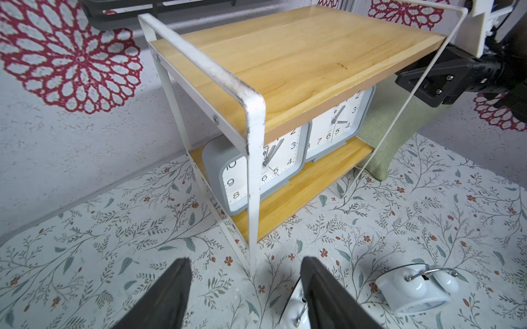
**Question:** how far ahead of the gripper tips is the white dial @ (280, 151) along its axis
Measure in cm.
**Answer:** About 16.9 cm along the axis.

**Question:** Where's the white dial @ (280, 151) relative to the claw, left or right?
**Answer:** Right.

